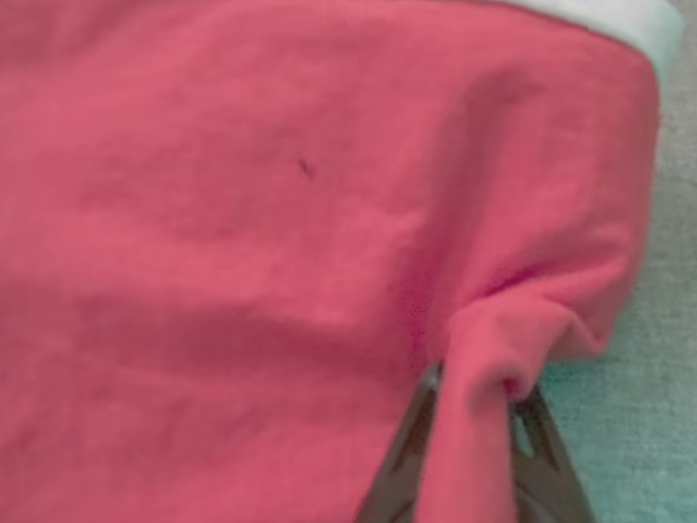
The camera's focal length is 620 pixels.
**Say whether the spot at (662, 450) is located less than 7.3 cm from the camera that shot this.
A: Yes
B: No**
B

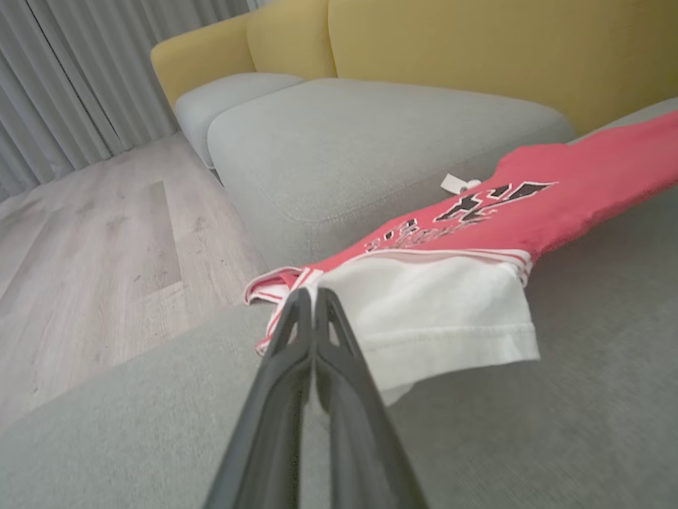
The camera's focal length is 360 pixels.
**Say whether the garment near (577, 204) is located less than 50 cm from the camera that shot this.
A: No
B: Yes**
B

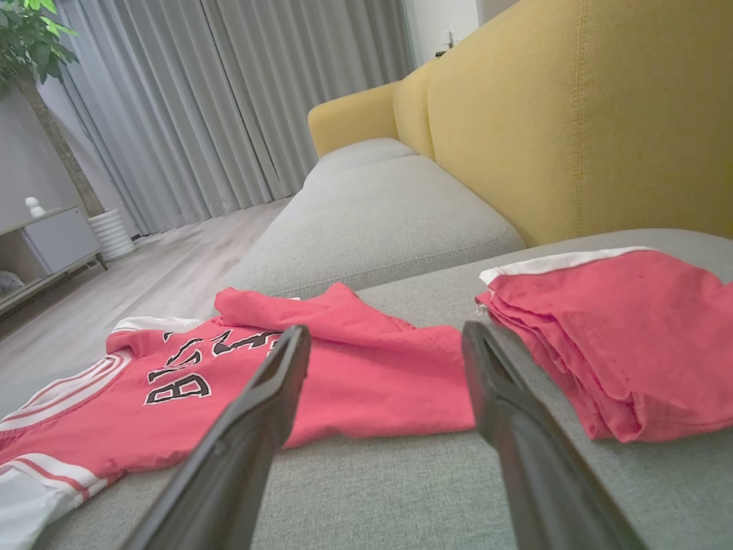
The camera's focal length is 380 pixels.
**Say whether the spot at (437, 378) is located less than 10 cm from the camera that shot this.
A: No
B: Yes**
A

